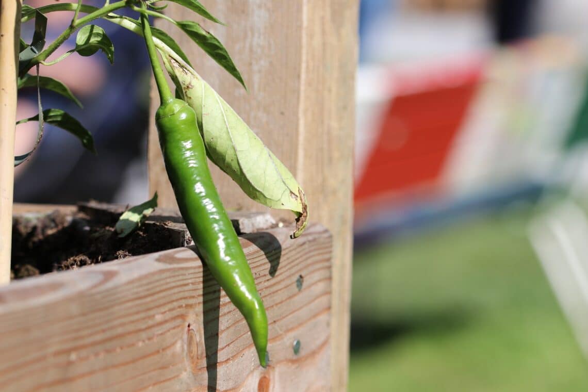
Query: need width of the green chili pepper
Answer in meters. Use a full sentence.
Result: The estimated width of the green chili pepper is 0.015 m.
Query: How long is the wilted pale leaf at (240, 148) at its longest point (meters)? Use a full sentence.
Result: The longest side of the wilted pale leaf at (240, 148) is approximately 0.093 m.
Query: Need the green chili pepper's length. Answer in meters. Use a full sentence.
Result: In the real world, the longest dimension of the green chili pepper is about 0.150 m.
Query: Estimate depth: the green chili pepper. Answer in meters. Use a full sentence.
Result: The green chili pepper has a depth from the camera of 0.385 m.
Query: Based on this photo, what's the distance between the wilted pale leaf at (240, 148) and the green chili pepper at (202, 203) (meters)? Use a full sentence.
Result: Measured in 3D, the distance from the wilted pale leaf at (240, 148) to the green chili pepper at (202, 203) is 0.036 m.
